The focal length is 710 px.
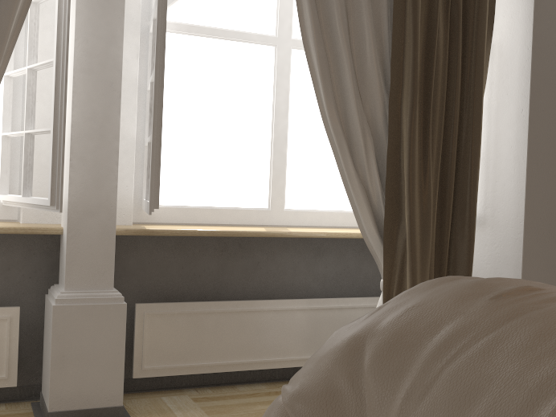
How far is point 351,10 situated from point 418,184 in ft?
2.66

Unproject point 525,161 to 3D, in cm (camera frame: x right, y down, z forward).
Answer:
(114, -21, 324)

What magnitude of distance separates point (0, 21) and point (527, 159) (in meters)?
2.28

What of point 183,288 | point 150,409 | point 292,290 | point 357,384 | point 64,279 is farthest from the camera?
point 292,290

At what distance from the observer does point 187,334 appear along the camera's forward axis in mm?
3457

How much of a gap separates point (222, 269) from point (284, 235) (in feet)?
1.27

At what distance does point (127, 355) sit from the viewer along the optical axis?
3.46m

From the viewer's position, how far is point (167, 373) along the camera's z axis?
11.2 ft

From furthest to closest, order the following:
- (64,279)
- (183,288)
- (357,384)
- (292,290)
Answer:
(292,290) > (183,288) > (64,279) > (357,384)

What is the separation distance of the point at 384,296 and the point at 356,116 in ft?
2.60

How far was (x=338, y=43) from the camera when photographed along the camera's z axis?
3.02m

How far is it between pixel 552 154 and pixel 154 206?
1837 mm

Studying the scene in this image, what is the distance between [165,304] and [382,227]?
109 cm

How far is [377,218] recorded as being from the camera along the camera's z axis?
125 inches

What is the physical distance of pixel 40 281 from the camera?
10.8 ft

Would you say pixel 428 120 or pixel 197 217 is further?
pixel 197 217

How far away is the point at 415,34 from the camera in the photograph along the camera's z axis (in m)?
3.04

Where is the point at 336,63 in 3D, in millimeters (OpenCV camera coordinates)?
(252, -629, 3067)

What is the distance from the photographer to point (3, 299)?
10.6ft

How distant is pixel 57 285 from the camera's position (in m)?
3.13

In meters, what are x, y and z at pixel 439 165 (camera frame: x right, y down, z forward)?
(0.73, -0.19, 3.21)

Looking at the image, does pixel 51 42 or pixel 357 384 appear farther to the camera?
pixel 51 42
